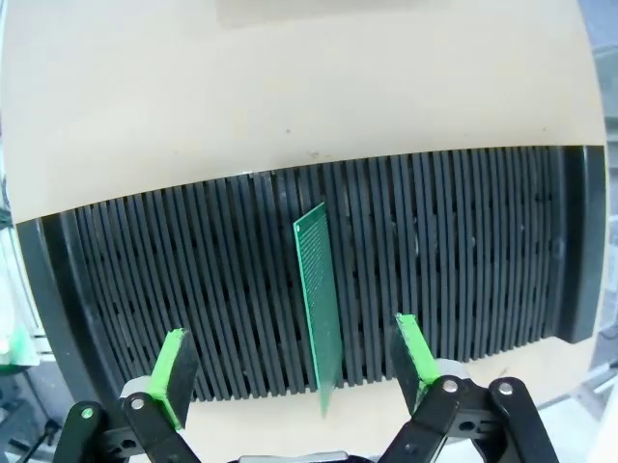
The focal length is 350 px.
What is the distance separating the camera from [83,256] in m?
0.233

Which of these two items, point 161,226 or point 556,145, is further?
point 556,145

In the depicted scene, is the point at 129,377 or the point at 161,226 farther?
the point at 129,377

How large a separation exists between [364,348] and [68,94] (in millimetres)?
325

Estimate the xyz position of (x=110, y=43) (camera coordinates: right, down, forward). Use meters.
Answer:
(-0.165, -0.161, 0.223)

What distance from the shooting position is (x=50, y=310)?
0.219m

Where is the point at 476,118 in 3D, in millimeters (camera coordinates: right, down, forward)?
(134, -98, 249)

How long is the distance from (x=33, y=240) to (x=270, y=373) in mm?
214

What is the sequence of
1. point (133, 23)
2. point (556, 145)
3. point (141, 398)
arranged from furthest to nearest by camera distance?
1. point (556, 145)
2. point (133, 23)
3. point (141, 398)

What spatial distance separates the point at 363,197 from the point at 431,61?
12.6 centimetres

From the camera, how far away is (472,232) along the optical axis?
0.806 feet

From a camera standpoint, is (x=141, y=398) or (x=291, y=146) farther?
(x=291, y=146)

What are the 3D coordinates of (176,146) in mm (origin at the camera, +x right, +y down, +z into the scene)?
(-101, -70, 244)

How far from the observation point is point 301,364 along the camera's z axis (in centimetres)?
26.3

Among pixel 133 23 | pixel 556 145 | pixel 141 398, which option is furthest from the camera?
pixel 556 145

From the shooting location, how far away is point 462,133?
0.825 feet

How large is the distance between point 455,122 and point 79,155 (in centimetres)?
30.6

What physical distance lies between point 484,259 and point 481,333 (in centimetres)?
6.5

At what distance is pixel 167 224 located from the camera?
0.234 metres

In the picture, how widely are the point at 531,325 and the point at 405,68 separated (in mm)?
247

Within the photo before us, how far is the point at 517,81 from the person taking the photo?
0.243m

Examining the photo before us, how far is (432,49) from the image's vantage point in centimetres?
23.7

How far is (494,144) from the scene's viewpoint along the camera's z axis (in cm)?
25.4
